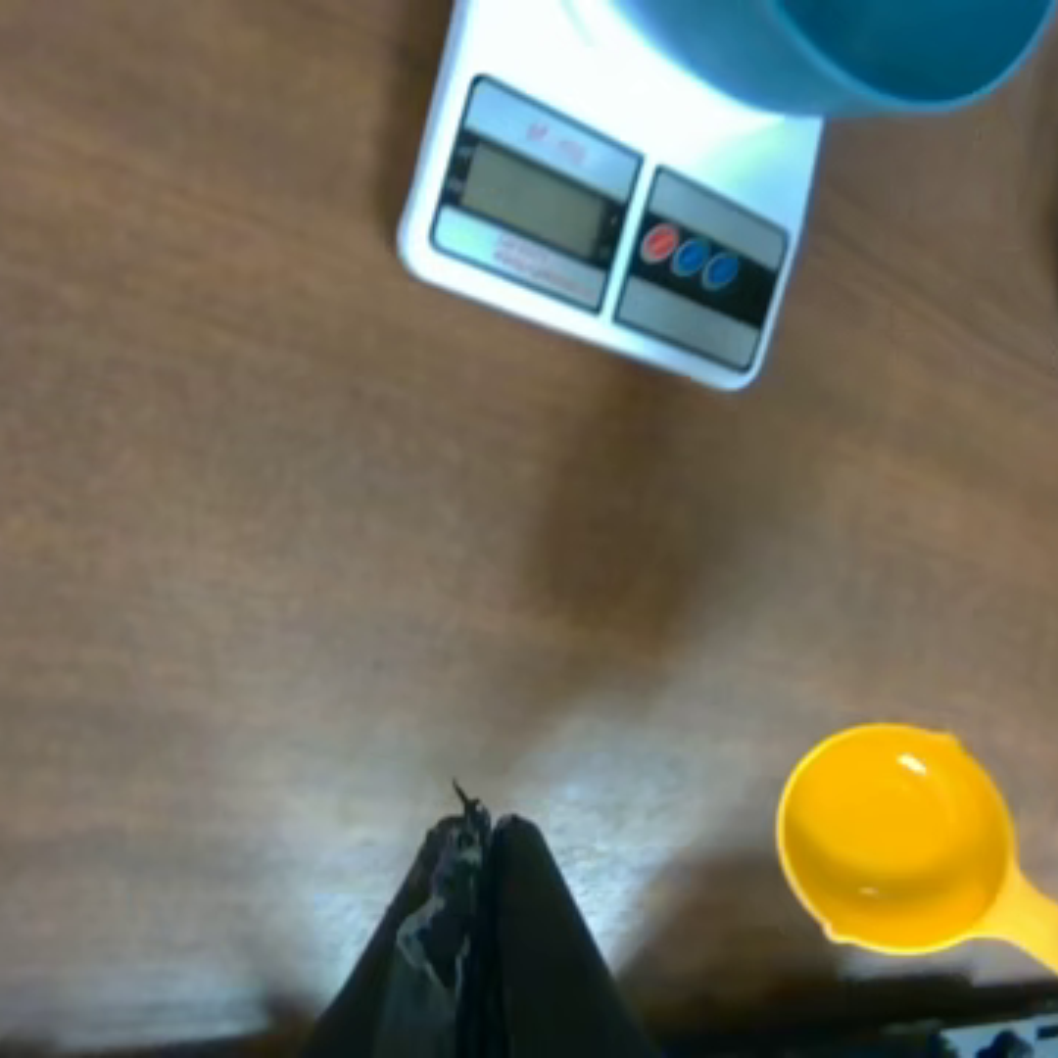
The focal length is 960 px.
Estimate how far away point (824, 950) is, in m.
0.444
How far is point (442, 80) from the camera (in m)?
0.291
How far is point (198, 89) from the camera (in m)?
0.271
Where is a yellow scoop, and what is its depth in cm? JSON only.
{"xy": [897, 847], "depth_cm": 29.1}
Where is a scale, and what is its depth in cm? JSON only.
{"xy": [609, 189], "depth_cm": 32.0}
